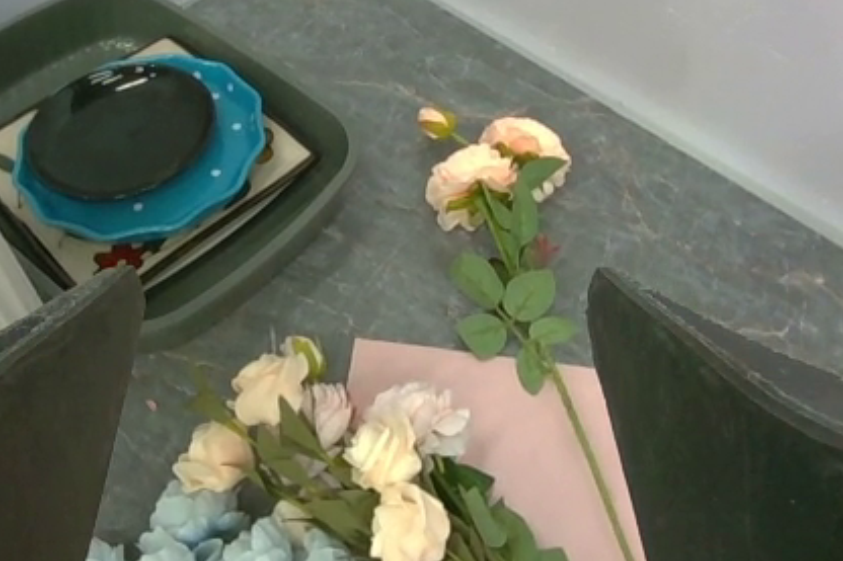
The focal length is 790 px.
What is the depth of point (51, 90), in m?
0.724
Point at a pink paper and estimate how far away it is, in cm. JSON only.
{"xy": [523, 440], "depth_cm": 52.6}
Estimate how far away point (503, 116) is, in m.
0.722
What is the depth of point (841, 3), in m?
0.555
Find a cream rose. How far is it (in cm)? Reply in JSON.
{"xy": [410, 521], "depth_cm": 41.0}
